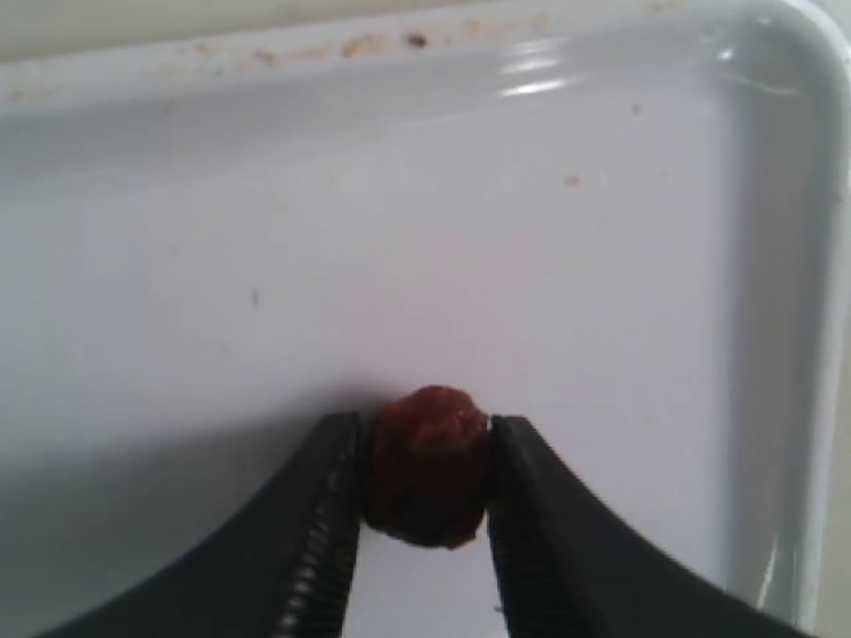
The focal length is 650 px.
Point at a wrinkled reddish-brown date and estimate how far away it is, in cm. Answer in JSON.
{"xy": [427, 439], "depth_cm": 11.0}
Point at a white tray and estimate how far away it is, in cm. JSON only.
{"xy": [560, 209], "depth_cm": 12.4}
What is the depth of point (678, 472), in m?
0.153
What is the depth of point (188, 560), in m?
0.072
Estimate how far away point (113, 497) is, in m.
0.116
